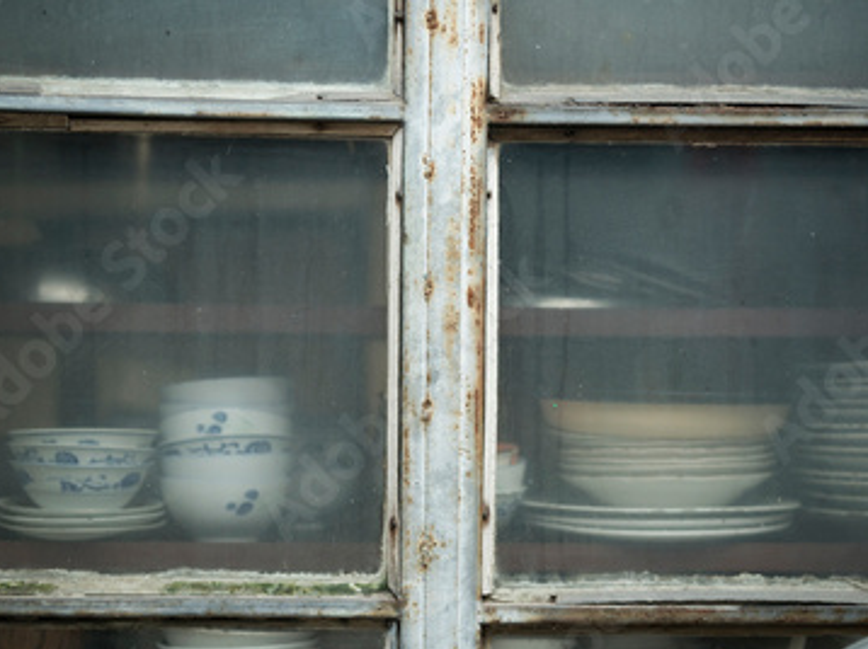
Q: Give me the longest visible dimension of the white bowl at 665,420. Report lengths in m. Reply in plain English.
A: It's about 0.22 metres long.
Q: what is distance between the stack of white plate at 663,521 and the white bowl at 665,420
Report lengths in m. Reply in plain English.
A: That's roughly 0.10 metres.
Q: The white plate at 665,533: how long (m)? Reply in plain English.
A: 0.23 metres.
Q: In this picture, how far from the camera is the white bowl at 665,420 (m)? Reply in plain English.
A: Around 1.29 metres.
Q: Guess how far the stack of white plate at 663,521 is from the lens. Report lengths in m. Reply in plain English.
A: That's 1.28 metres.
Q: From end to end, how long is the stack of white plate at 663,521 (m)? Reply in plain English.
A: It's about 0.24 metres long.
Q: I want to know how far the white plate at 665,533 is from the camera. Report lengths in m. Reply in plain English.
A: It's roughly 1.28 metres from the lens.
